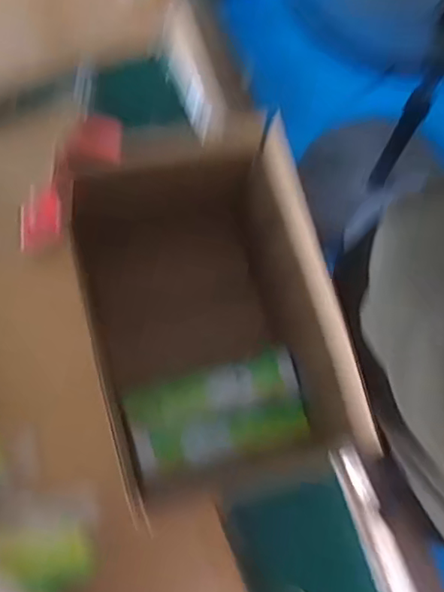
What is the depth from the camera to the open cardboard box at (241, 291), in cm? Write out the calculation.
Edges: (155, 150), (244, 486)
True span across the view ≈ 30.1 cm
Span in the image = sqrt((244 - 155)^2 + (486 - 150)^2) = 348 px
Focal length ≈ 590 px
Distance from the camera = focal length * true span / span in the image = 590 * 30.1 / 348 = 51.0 cm
